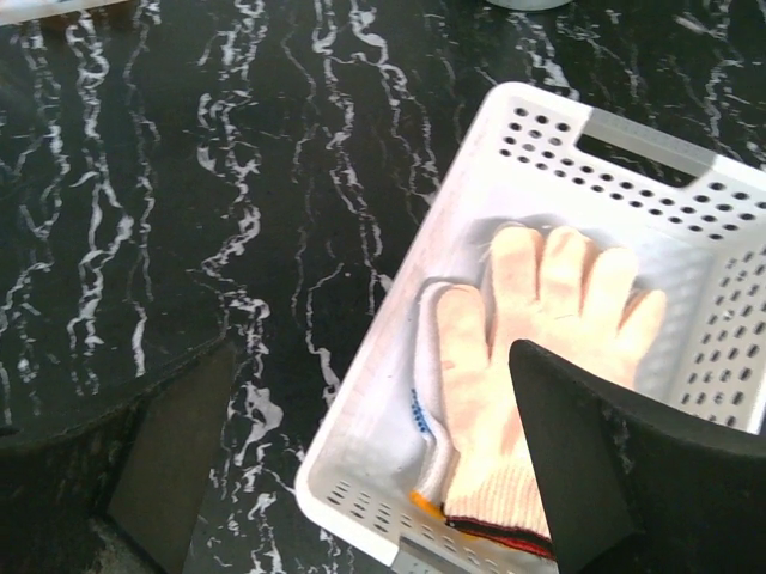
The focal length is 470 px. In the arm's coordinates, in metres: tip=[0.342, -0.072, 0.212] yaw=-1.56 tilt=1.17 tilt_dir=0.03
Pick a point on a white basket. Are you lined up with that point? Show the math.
White basket: at (520, 168)
Going straight down, the gripper lands at: (383, 397)
Offset right in the picture ≈ 0.108 m
Offset up in the picture ≈ 0.176 m
Picture right, in the arm's axes = (cos(yaw), sin(yaw)) = (cos(-1.56), sin(-1.56)) = (0.011, -1.000)
Picture up, in the arm's axes = (-sin(yaw), cos(yaw)) = (1.000, 0.011)
Move = offset right · picture right + offset up · picture up = 0.108 · (0.011, -1.000) + 0.176 · (1.000, 0.011) = (0.177, -0.106) m
New position = tip + move = (0.342, -0.072) + (0.177, -0.106) = (0.519, -0.178) m
Length of the move = √(0.177² + (-0.106)²) = 0.206 m
Lined up (within 0.02 m)? 0.206 ≥ 0.02, so no
